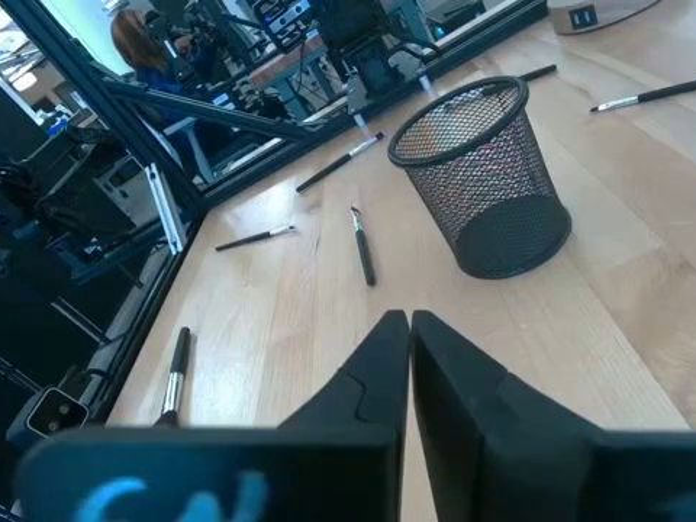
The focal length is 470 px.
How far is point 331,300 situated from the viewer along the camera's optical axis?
0.395 meters

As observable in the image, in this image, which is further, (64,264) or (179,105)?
(64,264)

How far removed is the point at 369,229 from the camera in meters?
0.449

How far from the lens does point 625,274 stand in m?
0.254

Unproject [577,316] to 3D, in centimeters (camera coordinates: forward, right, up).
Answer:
(25.2, 12.6, -3.0)

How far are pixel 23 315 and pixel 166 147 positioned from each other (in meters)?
1.798

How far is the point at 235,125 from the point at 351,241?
0.399 m

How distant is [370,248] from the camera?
0.423 m

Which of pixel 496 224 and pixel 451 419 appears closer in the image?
pixel 451 419

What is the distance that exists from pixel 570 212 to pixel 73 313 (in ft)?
8.244

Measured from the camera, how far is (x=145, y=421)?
413 millimetres

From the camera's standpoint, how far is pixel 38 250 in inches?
33.95

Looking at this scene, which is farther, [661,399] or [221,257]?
[221,257]

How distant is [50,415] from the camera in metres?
0.415

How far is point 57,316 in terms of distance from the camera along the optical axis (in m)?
2.244

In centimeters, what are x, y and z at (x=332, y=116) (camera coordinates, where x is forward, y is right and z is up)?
(73.0, -2.3, 22.2)

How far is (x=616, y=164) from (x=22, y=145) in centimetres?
269.4

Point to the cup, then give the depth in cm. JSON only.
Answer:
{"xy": [511, 235], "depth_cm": 29.0}
